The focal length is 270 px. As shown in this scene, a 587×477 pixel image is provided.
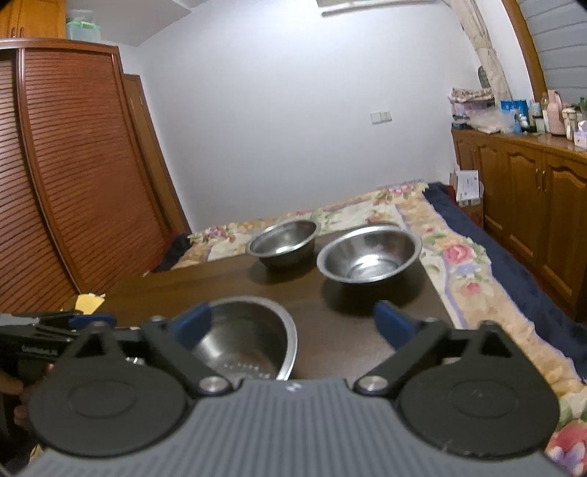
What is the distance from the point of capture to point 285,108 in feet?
6.76

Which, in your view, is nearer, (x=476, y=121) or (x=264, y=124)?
(x=476, y=121)

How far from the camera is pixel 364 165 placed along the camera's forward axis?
216.3cm

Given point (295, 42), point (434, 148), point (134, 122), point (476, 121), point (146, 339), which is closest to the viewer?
point (146, 339)

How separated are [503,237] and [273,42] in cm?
231.0

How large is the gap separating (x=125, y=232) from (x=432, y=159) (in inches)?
90.47

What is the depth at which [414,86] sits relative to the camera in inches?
71.36

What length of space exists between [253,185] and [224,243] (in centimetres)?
102.2

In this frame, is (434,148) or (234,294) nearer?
(234,294)

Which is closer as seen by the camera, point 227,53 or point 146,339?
point 146,339

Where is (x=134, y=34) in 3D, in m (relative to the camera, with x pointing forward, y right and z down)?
(1.678, -1.531, -1.976)

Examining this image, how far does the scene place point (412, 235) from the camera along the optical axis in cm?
33.4

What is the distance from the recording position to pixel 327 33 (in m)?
1.74

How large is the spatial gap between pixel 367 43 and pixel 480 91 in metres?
0.98

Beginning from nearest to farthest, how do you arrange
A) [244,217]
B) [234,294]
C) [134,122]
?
[234,294] < [134,122] < [244,217]

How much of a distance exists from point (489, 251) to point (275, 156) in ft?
6.13

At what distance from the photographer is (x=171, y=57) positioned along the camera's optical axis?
6.401 ft

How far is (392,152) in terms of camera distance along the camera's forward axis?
208.1cm

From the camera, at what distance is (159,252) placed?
143.9 centimetres

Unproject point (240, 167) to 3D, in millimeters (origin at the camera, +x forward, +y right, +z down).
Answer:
(2324, -473, -659)

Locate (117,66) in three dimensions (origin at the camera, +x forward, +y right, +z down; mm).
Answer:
(1133, -1072, -1061)

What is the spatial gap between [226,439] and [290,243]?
18.60 inches

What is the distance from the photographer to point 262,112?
6.897 feet
